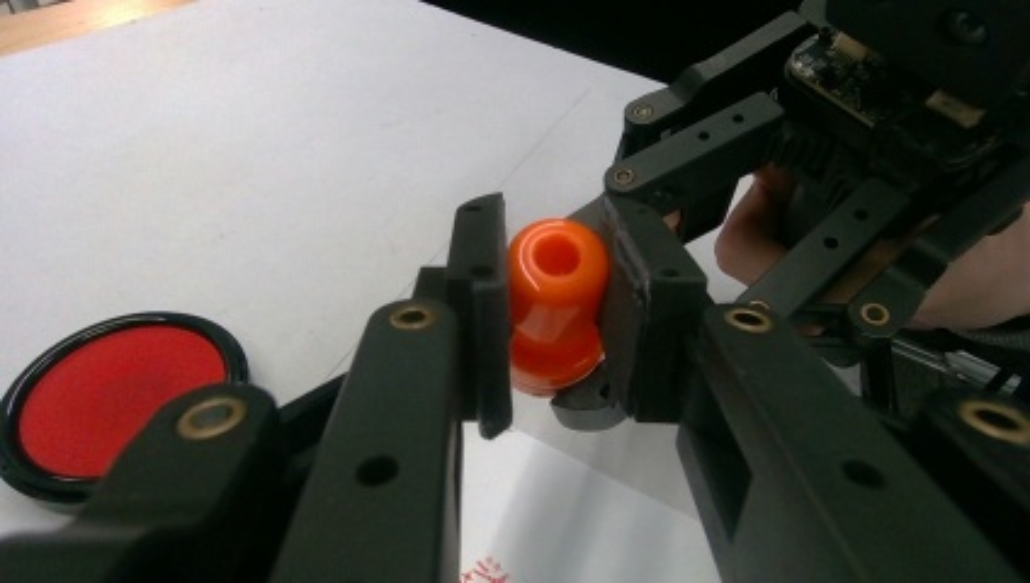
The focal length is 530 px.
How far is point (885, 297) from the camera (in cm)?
10.8
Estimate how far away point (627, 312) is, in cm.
8.8
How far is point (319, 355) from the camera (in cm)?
20.0
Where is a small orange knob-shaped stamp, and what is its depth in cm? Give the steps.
Location: (555, 251)
Edges: (557, 219), (557, 389)
Size in pixels = 389 - 219 = 170 px
Actual size ~ 3.4 cm
Distance from the camera = focal length * actual size / size in pixels = 530 * 3.4 / 170 = 10.6 cm
